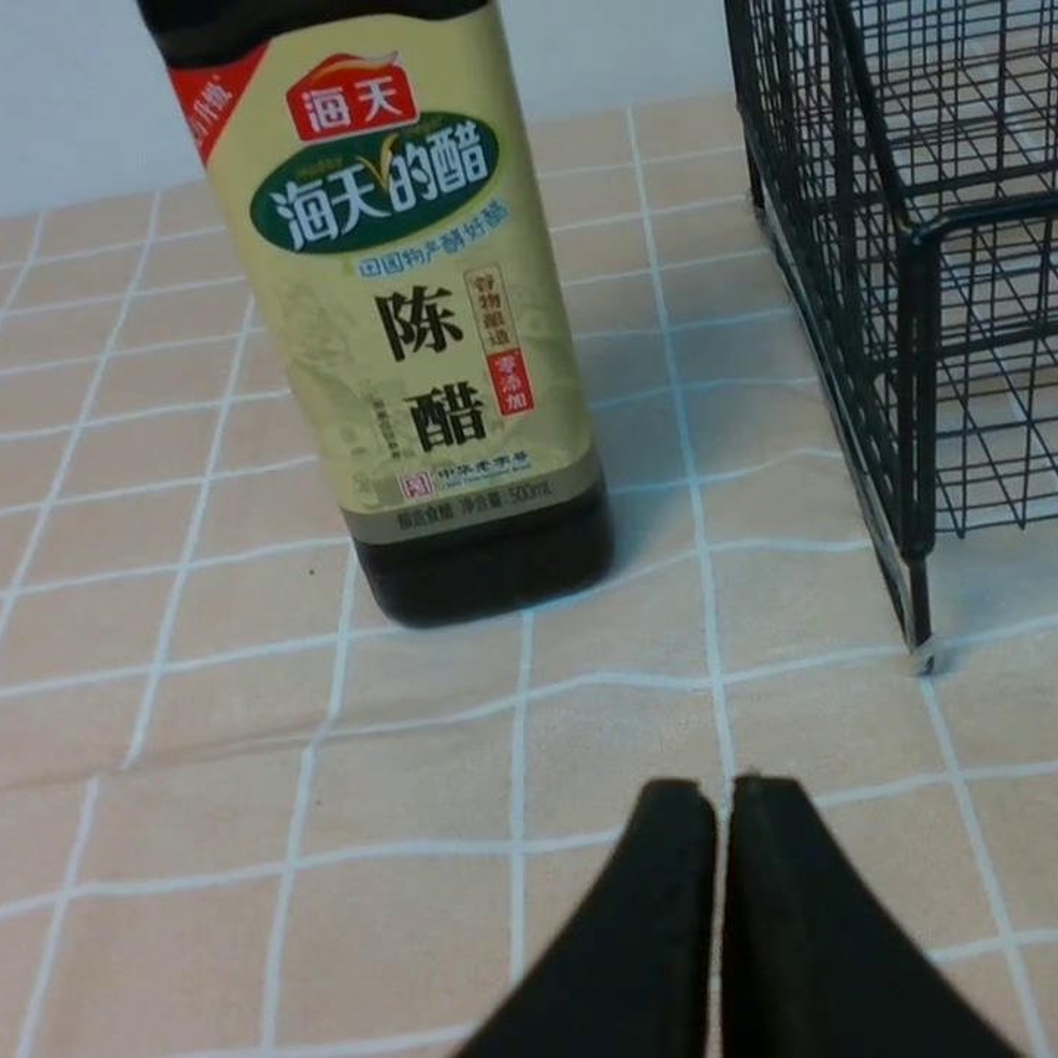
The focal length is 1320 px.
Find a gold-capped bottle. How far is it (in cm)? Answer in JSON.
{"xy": [351, 108], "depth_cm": 25.3}
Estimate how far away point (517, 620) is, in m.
0.352
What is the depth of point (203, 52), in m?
0.242
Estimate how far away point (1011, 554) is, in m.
0.346
